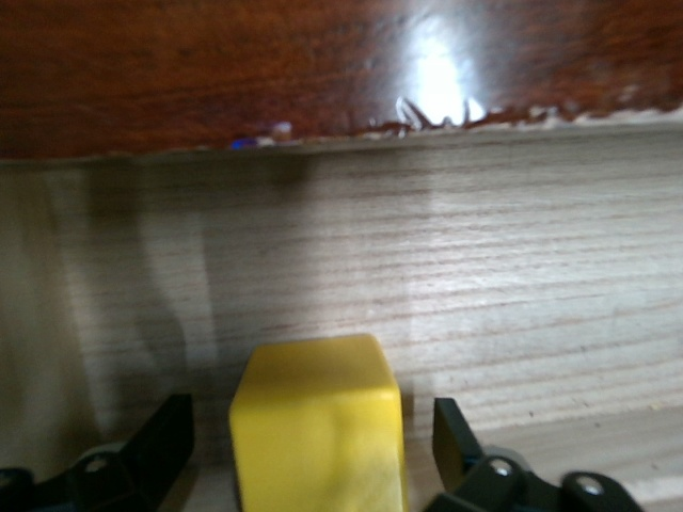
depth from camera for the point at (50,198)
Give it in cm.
The camera is 14.8cm from the point at (50,198).
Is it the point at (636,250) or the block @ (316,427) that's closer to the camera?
Pretty sure it's the block @ (316,427).
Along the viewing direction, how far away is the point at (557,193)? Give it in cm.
About 16.5cm from the camera.
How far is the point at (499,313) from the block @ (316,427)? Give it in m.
roughly 0.093m
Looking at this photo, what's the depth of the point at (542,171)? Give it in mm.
Looks like 163mm.
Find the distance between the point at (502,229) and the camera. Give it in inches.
It's about 6.5in away.
